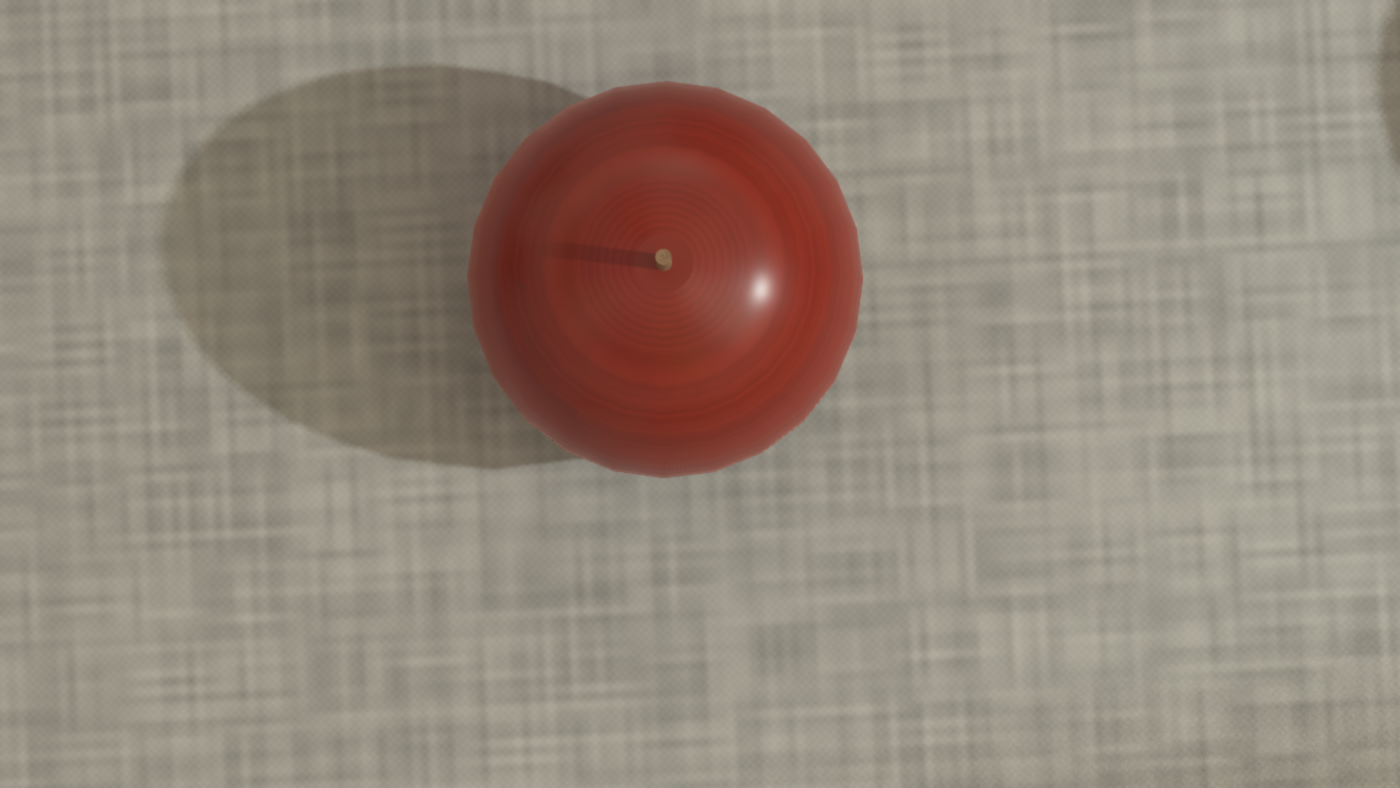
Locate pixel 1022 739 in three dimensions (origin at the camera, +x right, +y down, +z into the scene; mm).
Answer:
(54, 58, 945)

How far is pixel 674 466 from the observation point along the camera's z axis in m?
0.91

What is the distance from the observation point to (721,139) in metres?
0.90

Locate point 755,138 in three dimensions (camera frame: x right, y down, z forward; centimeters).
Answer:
(0.9, -4.1, 90.3)

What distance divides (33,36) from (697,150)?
0.13 m

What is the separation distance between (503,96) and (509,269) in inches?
2.37

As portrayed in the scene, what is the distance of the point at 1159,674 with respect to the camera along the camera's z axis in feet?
3.10

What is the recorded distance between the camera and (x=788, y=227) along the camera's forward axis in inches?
35.33

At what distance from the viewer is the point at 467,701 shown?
0.95 metres

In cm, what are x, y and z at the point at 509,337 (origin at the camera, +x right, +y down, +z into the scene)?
(-3.0, -0.9, 90.3)

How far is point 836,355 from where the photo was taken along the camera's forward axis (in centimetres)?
91.1

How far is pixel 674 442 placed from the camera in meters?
0.90

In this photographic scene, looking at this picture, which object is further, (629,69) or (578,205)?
(629,69)

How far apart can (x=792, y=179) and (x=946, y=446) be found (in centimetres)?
6.8

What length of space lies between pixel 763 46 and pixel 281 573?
120mm

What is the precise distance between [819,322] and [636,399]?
0.03 m

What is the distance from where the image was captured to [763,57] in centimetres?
95.3

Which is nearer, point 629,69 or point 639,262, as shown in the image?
point 639,262

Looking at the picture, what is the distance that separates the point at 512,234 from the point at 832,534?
85mm

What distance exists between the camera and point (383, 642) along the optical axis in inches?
37.25

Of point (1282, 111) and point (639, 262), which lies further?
point (1282, 111)
